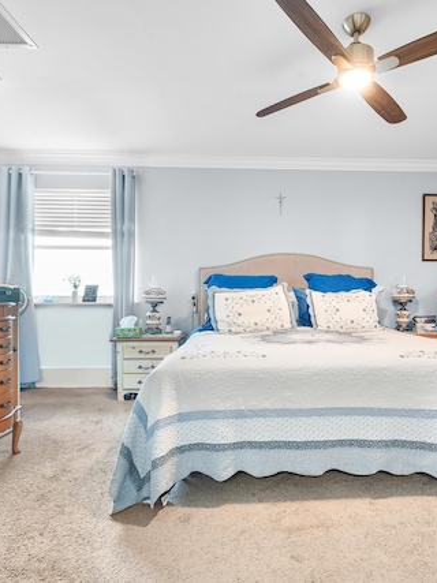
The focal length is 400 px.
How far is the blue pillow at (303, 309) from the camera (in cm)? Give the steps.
Endpoints: (298, 287), (305, 326)
True size ≈ 37.1 cm
Apparent size = √((305 − 298)² + (326 − 287)²) = 40 px
Depth = focal length × true size ÷ apparent size = 400 × 37.1 ÷ 40 = 371.0 cm
